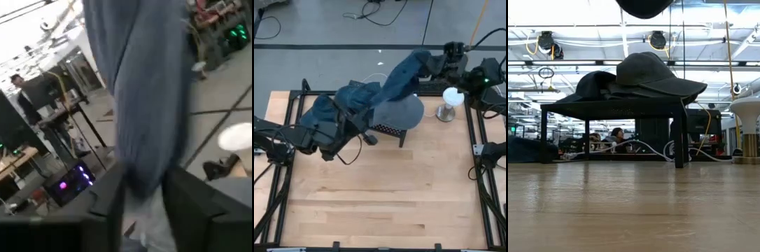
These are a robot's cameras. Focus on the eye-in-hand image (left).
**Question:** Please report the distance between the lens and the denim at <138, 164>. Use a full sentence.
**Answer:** The depth of the denim at <138, 164> is 10 cm.

